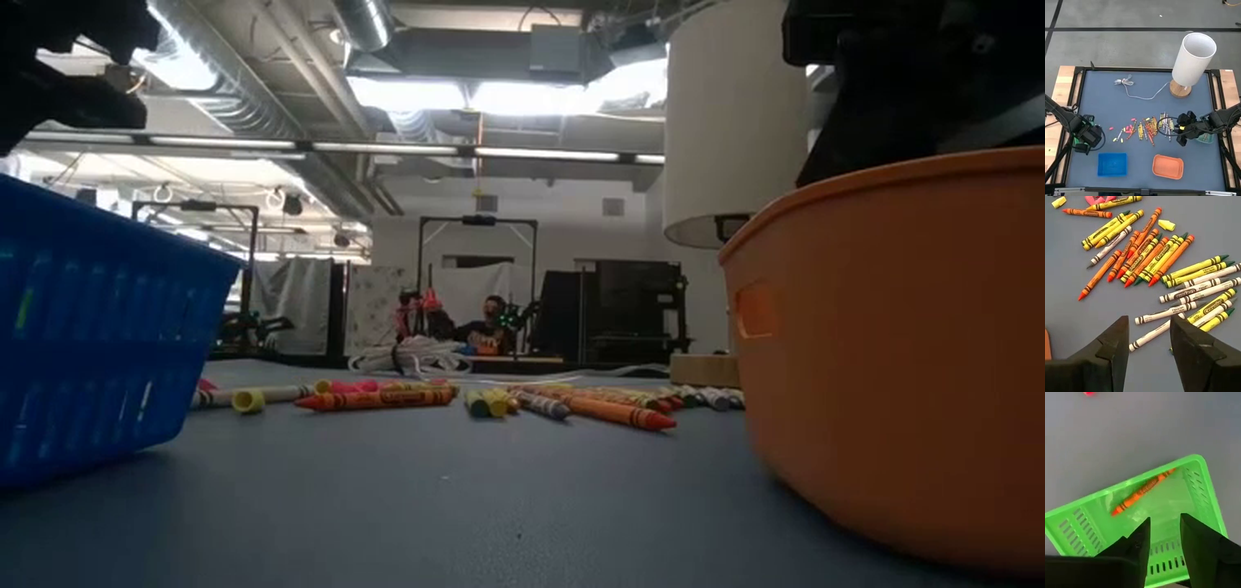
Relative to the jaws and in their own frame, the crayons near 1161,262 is 3 centimeters to the right, 1 centimeter up and 15 centimeters forward.
